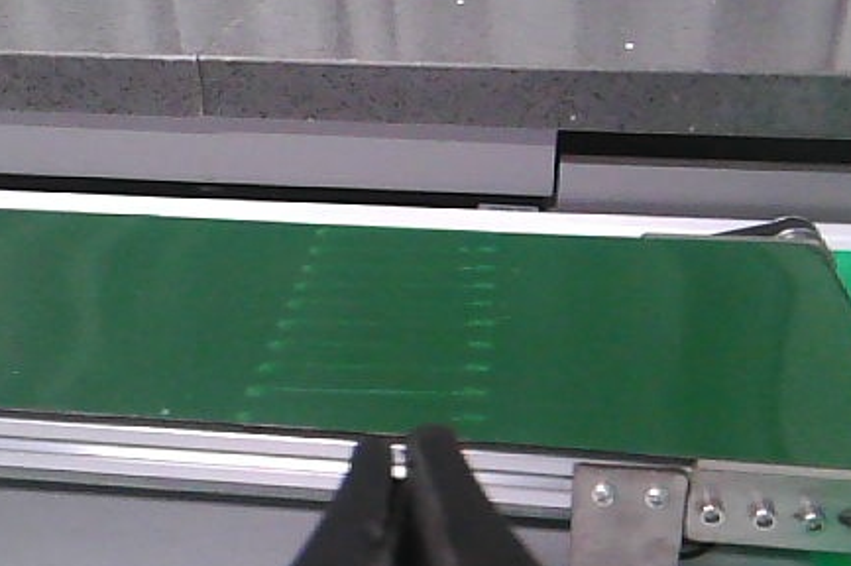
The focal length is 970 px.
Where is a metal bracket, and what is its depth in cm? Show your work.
Pixel: (625, 506)
Edge pixels: (570, 547), (678, 554)
Apparent size = √((678 − 570)² + (554 − 547)²) = 108 px
Physical size ≈ 3.3 cm
Distance from the camera = focal length × physical size / apparent size = 970 × 3.3 / 108 = 29.6 cm
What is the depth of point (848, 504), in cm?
28.6
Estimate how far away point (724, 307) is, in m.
0.376
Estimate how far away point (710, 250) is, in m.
0.417
